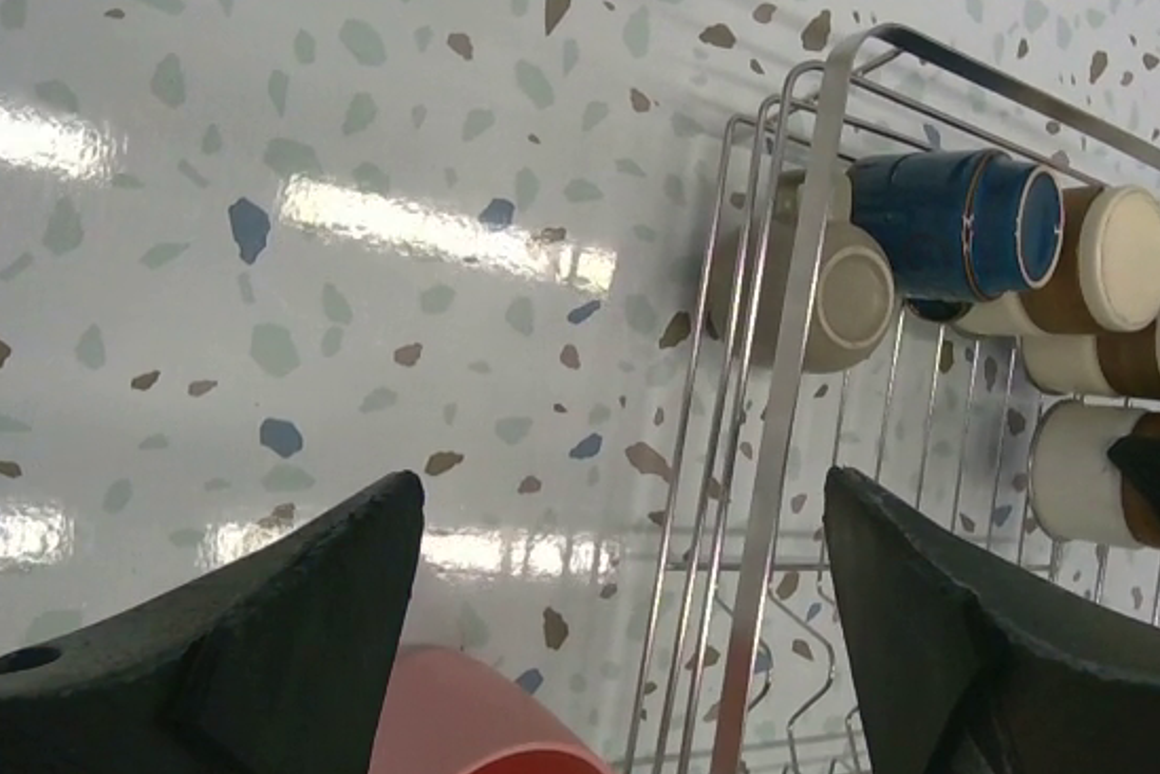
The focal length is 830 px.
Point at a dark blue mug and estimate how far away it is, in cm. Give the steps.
Position in the image: (964, 225)
Opposite edges: (957, 153), (957, 301)
Span in pixels = 301 - 153 = 148 px
Actual span ≈ 6.1 cm
Distance from the camera = focal length · actual span / span in pixels = 830 · 6.1 / 148 = 34.2 cm
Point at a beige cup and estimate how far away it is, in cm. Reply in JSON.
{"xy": [856, 297], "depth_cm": 31.6}
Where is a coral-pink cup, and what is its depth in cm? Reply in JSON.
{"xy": [453, 741], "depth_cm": 23.6}
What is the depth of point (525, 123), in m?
0.33
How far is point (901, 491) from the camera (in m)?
0.45
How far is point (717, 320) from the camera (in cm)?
37.5
